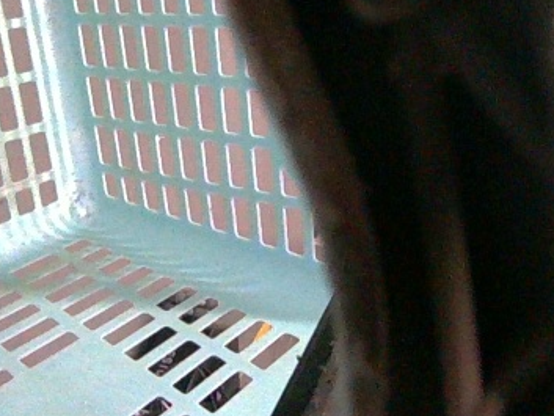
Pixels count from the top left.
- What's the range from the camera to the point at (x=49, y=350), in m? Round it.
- 0.28 m
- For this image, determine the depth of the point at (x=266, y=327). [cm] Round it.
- 28 cm
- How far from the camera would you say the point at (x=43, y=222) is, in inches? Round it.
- 14 in
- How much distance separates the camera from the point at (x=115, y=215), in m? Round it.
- 0.36 m
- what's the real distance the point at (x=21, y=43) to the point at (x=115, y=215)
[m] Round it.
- 0.10 m
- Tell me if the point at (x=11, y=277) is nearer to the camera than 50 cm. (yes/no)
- Yes
